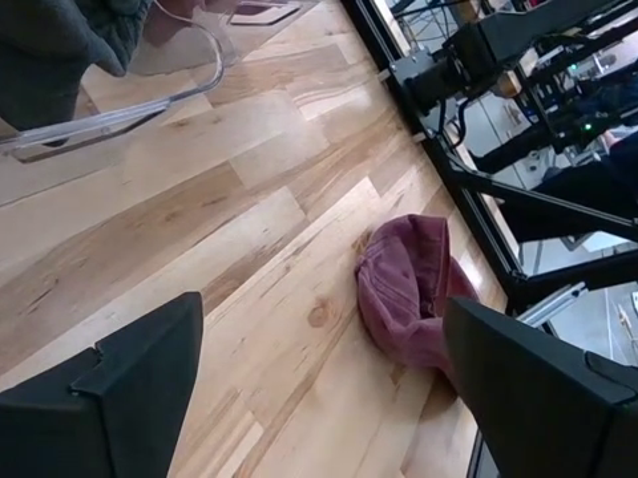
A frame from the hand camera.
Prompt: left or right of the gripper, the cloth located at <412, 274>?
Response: Right

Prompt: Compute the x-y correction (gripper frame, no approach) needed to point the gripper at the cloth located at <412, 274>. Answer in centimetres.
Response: Right: 11.8 cm / down: 14.0 cm

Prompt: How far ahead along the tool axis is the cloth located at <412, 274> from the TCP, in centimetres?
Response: 33.9 cm

